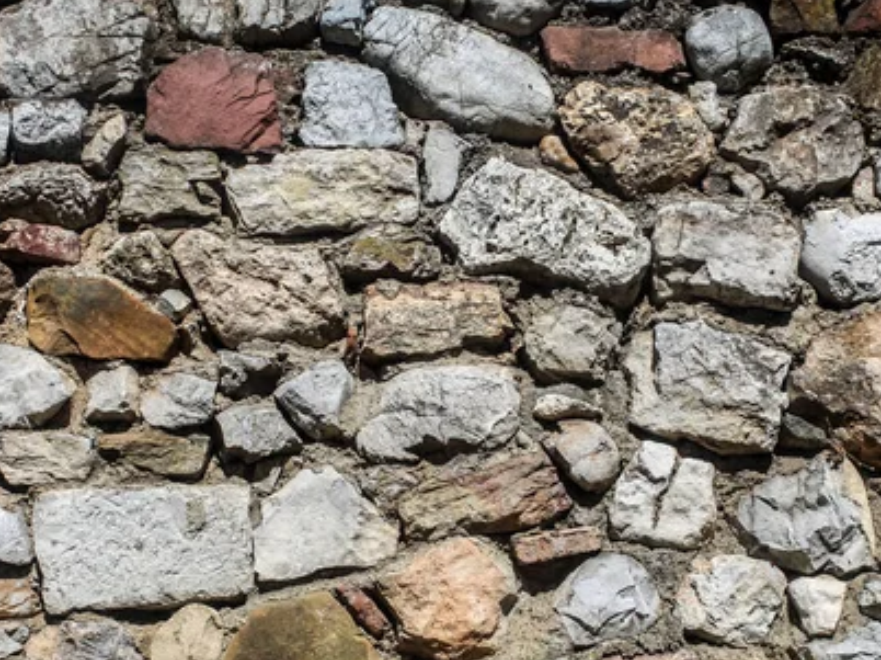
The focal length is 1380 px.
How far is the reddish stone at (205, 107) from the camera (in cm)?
227.1
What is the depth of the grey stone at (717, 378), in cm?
227.3
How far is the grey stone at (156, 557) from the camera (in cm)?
216.8
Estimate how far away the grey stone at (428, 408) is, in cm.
222.3
